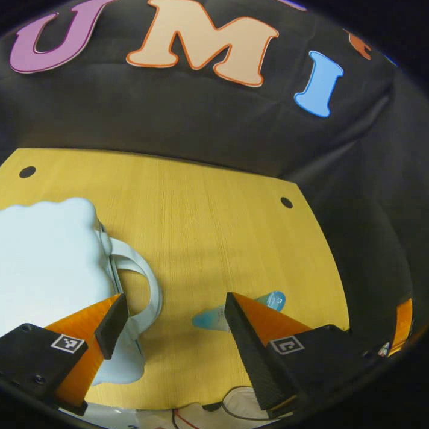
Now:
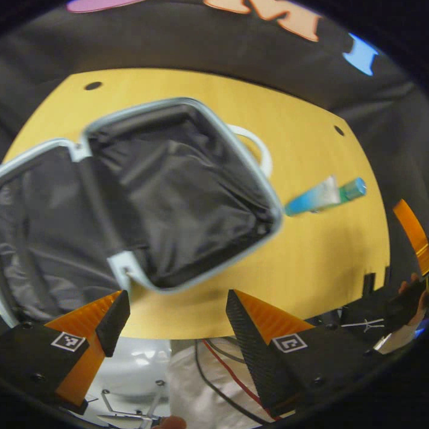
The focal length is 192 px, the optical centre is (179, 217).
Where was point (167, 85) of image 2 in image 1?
[96, 170]
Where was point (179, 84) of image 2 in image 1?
[109, 168]
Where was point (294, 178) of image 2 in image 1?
[213, 278]
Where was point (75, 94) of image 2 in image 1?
[16, 176]
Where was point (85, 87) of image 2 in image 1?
[21, 172]
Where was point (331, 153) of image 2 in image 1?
[270, 234]
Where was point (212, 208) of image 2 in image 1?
hidden
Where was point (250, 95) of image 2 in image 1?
[181, 178]
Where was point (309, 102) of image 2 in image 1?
[253, 172]
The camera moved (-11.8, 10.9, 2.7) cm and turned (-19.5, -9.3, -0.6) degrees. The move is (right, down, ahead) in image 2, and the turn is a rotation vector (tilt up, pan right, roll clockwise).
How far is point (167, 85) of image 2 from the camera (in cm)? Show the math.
Same point in image 1: (96, 170)
Lens distortion: too large to triangulate
Estimated depth ≈ 40.4 cm
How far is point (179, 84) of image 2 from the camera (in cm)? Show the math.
Same point in image 1: (109, 168)
Lens distortion: too large to triangulate
Estimated depth ≈ 41.1 cm
